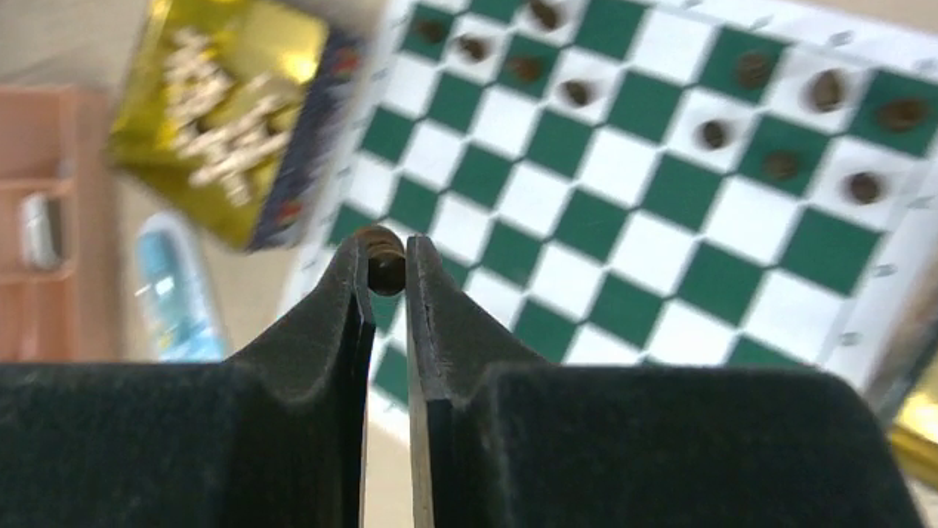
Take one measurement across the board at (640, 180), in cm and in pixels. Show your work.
Physical span ≈ 33.3 cm
Edges: (356, 109), (936, 254)
Span in pixels = √((936 - 356)² + (254 - 109)²) = 598 px
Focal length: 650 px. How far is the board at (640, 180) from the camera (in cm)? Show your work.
Depth = focal length × physical span / span in pixels = 650 × 33.3 / 598 = 36.2 cm
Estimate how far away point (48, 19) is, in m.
0.637
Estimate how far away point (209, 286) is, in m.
0.523
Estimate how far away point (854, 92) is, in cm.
31.5
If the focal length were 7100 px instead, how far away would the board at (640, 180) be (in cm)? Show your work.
Depth = focal length × physical span / span in pixels = 7100 × 33.3 / 598 = 395.4 cm
